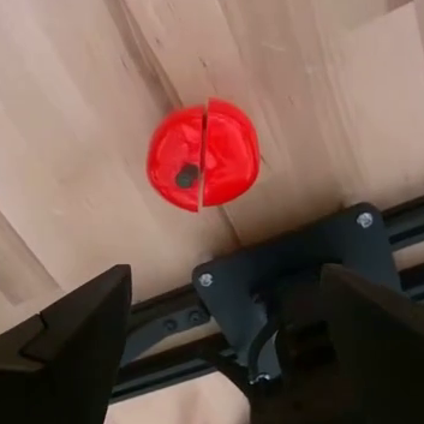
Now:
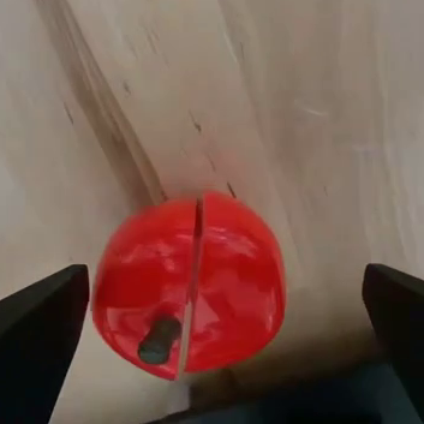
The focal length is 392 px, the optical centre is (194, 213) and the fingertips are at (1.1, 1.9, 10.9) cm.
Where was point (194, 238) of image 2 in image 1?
[202, 121]
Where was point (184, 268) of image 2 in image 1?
[198, 137]
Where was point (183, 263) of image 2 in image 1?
[197, 135]
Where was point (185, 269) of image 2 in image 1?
[198, 137]
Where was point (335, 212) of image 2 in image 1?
[298, 116]
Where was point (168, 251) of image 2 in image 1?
[188, 129]
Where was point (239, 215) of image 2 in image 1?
[230, 109]
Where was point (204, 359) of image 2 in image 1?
[214, 192]
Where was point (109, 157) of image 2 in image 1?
[148, 88]
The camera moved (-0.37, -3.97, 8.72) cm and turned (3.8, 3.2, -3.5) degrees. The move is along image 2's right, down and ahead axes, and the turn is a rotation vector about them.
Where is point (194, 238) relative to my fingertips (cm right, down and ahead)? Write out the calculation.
In image 1: (202, 121)
Lens distortion: small
Without the rotation = (202, 121) rotated by (-3.8, -3.2, 3.5) degrees = (185, 148)
Disparity in y = 148 - 238 = -90 px
Pixels from centre = 148 - 213 = -65 px
Depth = (focal length · move down - pixels from centre · move ahead) / disparity = (392 · (-3.97) - (-65) · 8.72) / (-90) = (-1556.24 - (-566.8)) / (-90) = -989.44 / (-90) = 11.0 cm
Right of the camera = (x - centre x) · depth / focal length = (194 - 194) · 11.0 / 392 = 0.0 cm
Down from the camera = (y - centre y) · depth / focal length = (238 - 213) · 11.0 / 392 = 0.7 cm
Offset = (right, down, depth) - fingertips = (0.0, 0.7, 11.0) - (1.1, 1.9, 10.9) = (-1.1, -1.2, 0.1) cm
Between the fingers? maybe
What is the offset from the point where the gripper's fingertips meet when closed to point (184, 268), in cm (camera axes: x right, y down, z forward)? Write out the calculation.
In image 1: (198, 137)
Lens distortion: small
Without the rotation = (198, 137) rotated by (-3.8, -3.2, 3.5) degrees = (180, 163)
Disparity in y = 163 - 268 = -105 px
Pixels from centre = 163 - 213 = -50 px
Depth = (focal length · move down - pixels from centre · move ahead) / disparity = (392 · (-3.97) - (-50) · 8.72) / (-105) = (-1556.24 - (-436)) / (-105) = -1120.24 / (-105) = 10.7 cm
Right of the camera = (x - centre x) · depth / focal length = (184 - 194) · 10.7 / 392 = -0.3 cm
Down from the camera = (y - centre y) · depth / focal length = (268 - 213) · 10.7 / 392 = 1.5 cm
Offset = (right, down, depth) - fingertips = (-0.3, 1.5, 10.7) - (1.1, 1.9, 10.9) = (-1.4, -0.4, -0.2) cm
Between the fingers? yes
